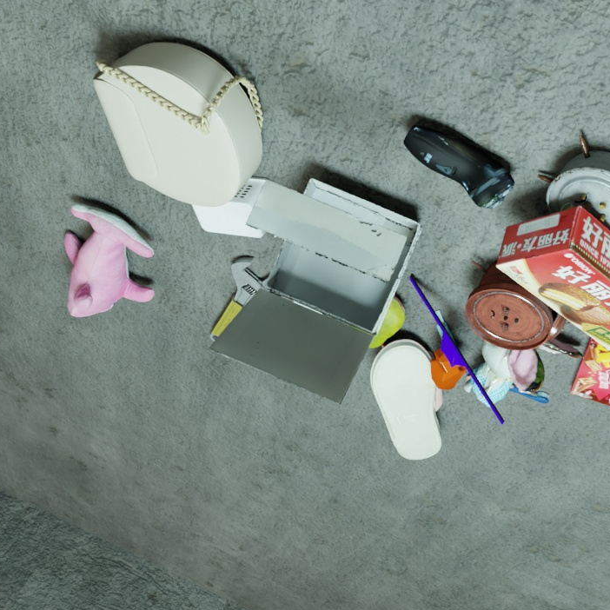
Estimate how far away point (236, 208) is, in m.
1.127
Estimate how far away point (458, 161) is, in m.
0.917
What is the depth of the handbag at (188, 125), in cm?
103.8
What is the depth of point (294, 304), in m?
0.918
